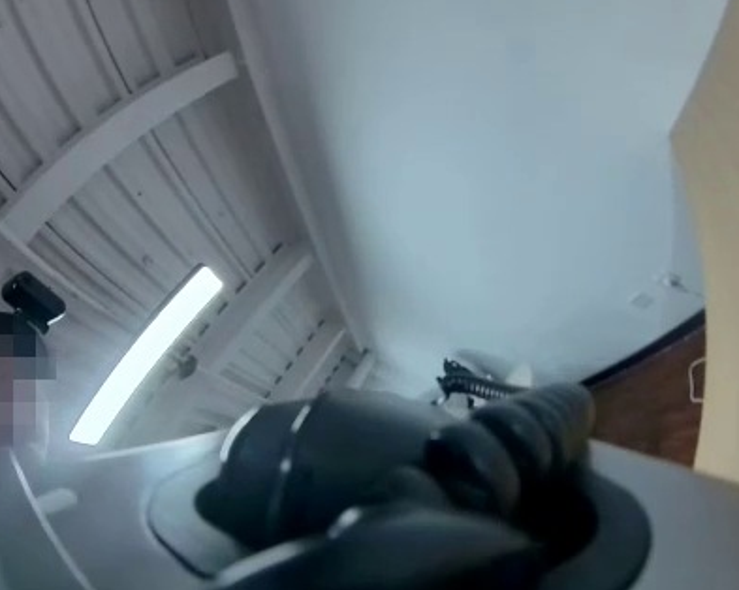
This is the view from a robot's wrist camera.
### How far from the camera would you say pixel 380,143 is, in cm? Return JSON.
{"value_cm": 119.2}

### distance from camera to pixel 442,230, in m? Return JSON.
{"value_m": 1.403}

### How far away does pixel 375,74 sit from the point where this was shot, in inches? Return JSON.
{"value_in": 36.5}

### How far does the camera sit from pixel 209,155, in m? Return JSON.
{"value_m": 1.491}

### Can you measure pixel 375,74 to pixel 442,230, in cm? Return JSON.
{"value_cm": 78.7}

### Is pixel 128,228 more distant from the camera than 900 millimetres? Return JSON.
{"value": true}

